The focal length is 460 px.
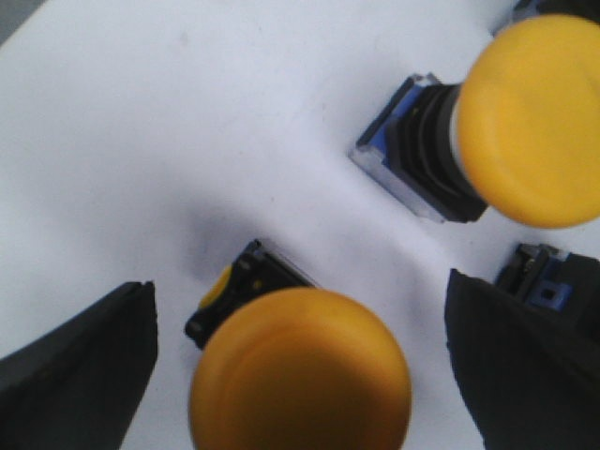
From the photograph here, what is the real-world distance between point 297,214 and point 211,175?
3.1 cm

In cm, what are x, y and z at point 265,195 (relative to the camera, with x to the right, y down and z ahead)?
(-1.2, -0.3, 15.1)

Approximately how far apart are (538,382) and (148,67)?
0.132 m

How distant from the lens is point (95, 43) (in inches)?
5.59

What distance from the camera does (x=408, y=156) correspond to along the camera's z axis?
121mm

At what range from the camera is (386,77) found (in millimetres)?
156

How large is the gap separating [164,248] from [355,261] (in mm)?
63

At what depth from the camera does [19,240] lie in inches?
5.50

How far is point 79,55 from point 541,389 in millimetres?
147

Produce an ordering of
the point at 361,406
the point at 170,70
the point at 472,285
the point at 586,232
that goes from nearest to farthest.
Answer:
the point at 361,406 < the point at 472,285 < the point at 170,70 < the point at 586,232

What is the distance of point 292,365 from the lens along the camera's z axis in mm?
76

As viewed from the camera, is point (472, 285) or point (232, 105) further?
point (232, 105)

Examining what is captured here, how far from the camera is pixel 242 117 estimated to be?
14.9 cm

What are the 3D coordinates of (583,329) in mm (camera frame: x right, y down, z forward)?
(75, 33, 123)

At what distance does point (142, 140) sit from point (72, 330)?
7.5cm

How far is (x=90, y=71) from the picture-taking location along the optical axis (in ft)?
0.466

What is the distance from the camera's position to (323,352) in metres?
0.077

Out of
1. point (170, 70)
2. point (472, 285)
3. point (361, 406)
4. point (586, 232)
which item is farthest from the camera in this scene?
point (586, 232)

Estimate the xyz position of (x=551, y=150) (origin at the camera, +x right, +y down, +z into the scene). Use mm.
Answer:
(45, -10, 83)

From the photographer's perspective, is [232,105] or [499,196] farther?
[232,105]

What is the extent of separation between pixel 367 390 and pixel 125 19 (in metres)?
0.128

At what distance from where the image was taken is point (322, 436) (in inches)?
3.01
